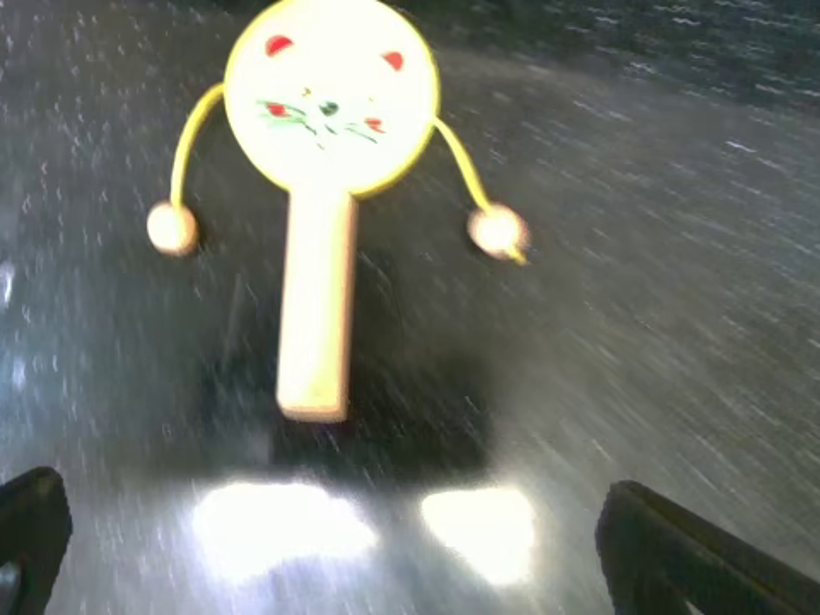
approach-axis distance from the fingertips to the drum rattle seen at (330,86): 2.2 inches.
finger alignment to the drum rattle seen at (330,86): 0.1 inches left, 2.4 inches up.
